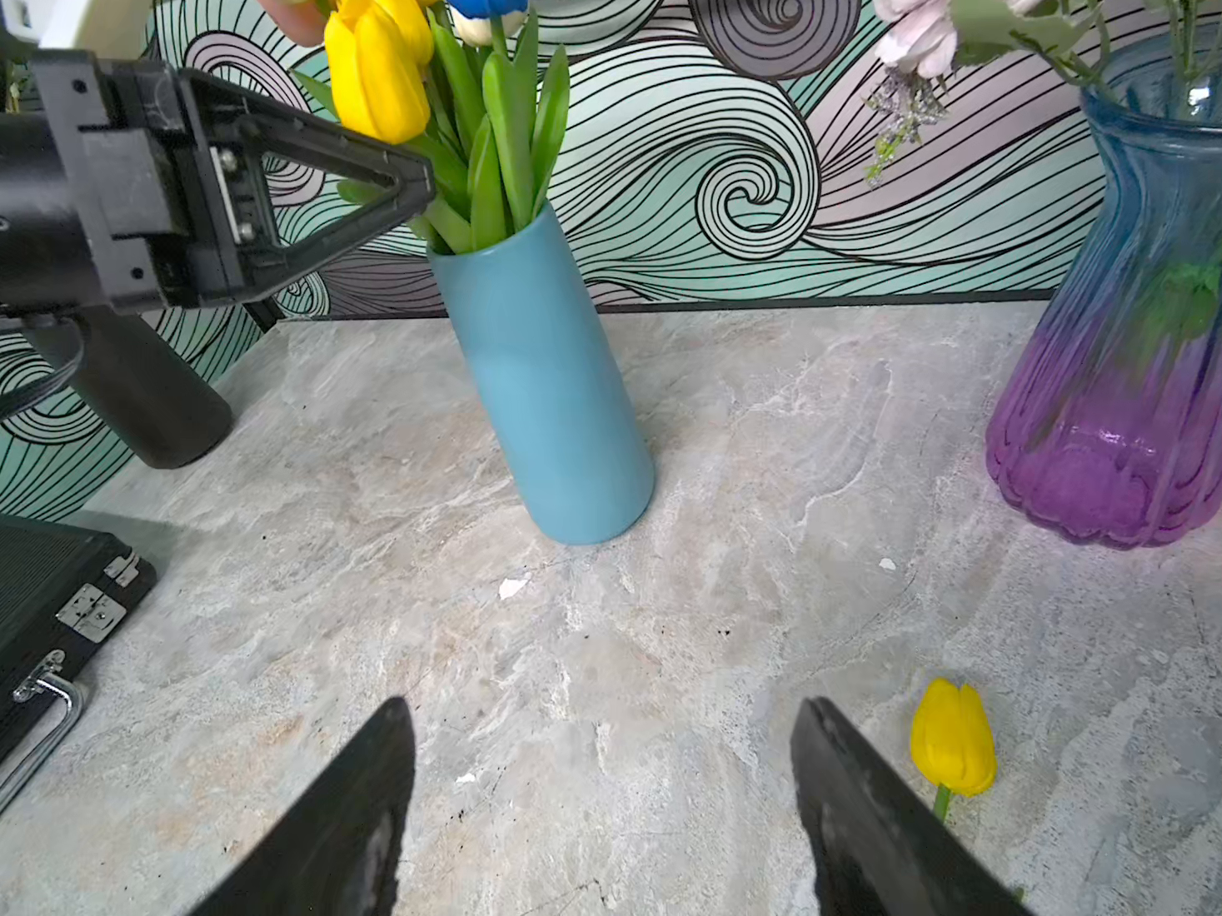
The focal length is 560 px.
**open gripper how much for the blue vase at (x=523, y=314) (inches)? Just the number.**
3.3

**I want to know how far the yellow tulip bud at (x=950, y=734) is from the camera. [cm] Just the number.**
25.9

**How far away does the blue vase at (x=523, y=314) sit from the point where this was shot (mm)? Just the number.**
293

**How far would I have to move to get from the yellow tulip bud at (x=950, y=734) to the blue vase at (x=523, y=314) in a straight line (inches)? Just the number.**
10.9

